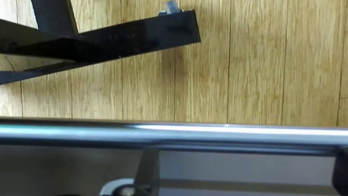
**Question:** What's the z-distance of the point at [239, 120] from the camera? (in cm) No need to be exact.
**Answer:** ~83 cm.

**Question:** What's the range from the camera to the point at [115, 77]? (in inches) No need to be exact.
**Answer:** ~34 in.

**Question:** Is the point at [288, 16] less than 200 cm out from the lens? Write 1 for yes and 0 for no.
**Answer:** 1

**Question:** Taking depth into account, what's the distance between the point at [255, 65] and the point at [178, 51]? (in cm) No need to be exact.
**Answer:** ~19 cm.

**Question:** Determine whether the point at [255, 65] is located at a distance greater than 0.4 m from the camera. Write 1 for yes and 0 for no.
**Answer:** 1

